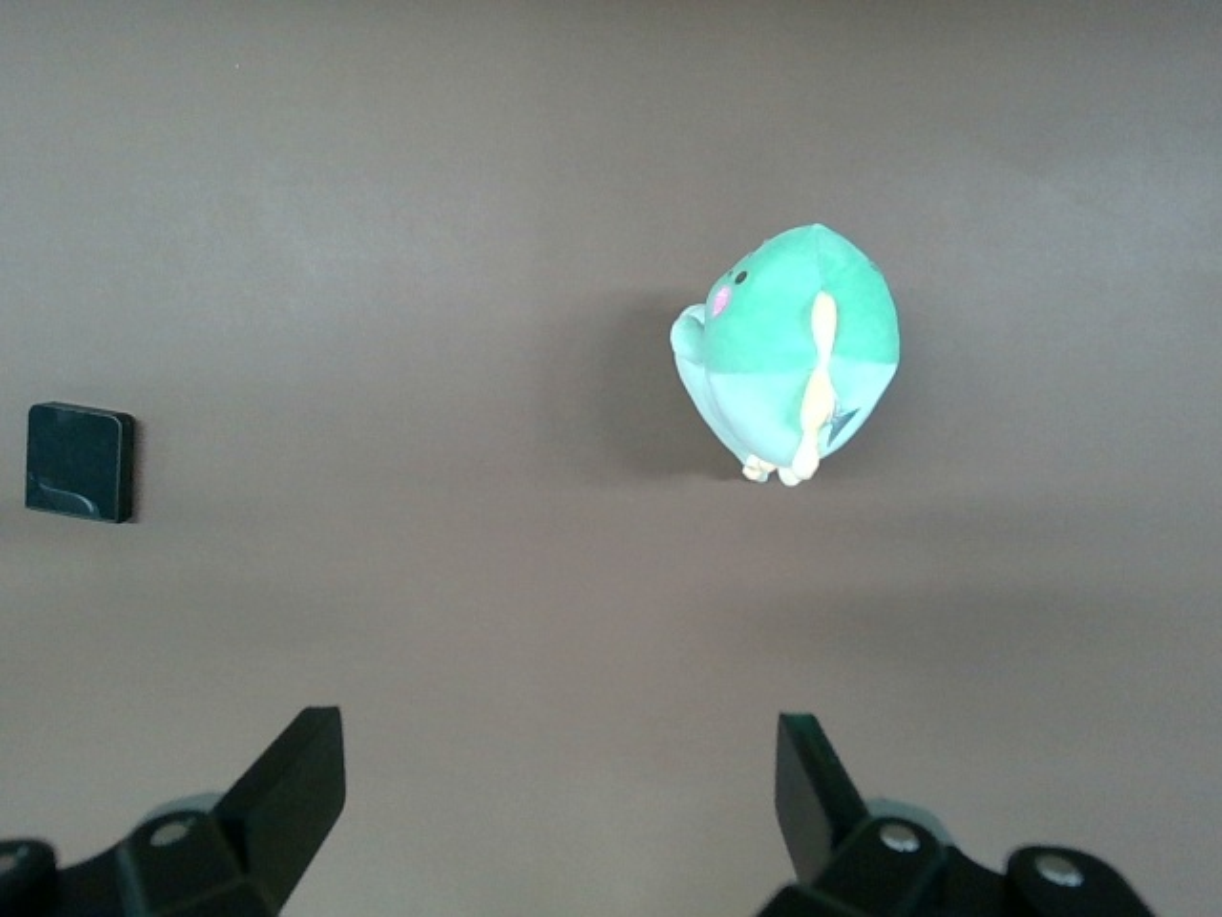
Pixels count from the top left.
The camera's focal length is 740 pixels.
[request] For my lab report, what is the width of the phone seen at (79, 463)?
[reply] Approx. 3.1 in
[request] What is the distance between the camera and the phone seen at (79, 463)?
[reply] Approx. 21.8 in
